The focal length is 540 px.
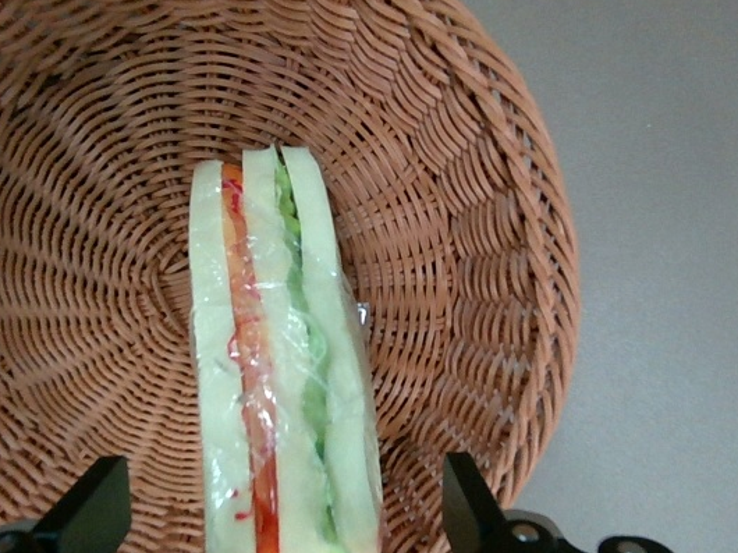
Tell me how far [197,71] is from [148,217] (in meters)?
0.065

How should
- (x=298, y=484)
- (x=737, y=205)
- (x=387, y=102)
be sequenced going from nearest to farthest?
(x=298, y=484) < (x=387, y=102) < (x=737, y=205)

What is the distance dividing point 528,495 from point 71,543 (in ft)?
0.701

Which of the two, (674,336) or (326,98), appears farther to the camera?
(674,336)

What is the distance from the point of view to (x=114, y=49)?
8.58 inches

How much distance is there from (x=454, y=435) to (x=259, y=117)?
0.158 metres

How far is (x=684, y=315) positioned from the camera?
0.249 metres

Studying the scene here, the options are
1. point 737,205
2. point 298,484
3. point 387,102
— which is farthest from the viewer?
point 737,205

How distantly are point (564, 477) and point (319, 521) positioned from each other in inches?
6.36

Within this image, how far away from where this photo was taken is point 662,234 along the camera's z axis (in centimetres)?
24.4

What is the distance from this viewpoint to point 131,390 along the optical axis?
0.818 feet

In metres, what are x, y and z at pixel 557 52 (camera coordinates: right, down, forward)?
(0.081, -0.096, 0.234)

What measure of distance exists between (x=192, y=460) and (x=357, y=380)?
0.447ft

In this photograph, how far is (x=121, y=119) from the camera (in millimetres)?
225

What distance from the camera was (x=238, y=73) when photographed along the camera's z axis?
0.726 ft

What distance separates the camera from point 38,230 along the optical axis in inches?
9.21

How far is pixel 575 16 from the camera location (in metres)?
0.232

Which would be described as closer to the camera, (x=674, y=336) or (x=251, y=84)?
(x=251, y=84)

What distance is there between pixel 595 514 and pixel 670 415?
0.061 metres

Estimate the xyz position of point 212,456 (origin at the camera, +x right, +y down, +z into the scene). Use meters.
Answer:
(-0.043, 0.049, 0.146)

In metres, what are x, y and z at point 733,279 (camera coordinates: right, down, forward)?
(0.165, 0.001, 0.246)

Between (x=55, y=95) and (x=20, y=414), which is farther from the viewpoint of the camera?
(x=20, y=414)

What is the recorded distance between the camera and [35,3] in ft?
0.645
